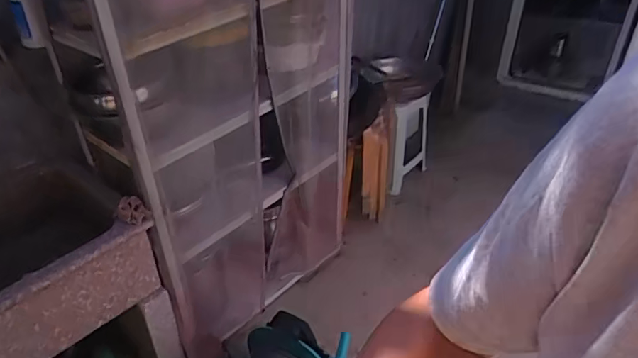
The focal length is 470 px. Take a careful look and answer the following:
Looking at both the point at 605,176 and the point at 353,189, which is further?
the point at 353,189

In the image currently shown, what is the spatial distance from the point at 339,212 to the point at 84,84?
107.0 centimetres

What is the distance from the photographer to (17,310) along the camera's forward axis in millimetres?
848

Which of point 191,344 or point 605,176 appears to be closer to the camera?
point 605,176

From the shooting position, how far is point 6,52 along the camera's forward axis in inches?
45.22

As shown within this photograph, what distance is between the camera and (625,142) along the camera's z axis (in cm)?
21.4

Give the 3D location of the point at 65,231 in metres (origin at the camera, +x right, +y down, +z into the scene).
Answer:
(-0.743, 0.154, 1.260)

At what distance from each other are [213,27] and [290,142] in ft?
1.631

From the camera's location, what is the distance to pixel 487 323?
297 mm

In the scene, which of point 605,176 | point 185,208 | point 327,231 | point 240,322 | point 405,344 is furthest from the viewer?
point 327,231

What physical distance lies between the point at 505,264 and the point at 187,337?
1.194m

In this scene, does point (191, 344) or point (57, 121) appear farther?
point (191, 344)

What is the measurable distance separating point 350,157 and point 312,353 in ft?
2.703

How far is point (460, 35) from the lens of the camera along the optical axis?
276.6 cm

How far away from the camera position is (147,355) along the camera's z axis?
49.90 inches

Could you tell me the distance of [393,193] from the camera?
224.8cm

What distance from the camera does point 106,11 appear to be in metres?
0.845

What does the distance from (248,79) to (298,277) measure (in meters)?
0.740

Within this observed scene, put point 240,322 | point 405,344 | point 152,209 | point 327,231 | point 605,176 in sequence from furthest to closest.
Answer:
point 327,231 → point 240,322 → point 152,209 → point 405,344 → point 605,176

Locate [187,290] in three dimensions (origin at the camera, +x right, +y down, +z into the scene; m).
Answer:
(-0.383, 0.321, 1.284)

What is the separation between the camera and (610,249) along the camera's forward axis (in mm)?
217

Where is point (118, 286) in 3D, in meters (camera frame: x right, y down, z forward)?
(-0.475, 0.256, 1.032)

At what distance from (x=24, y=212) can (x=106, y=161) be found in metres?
0.292
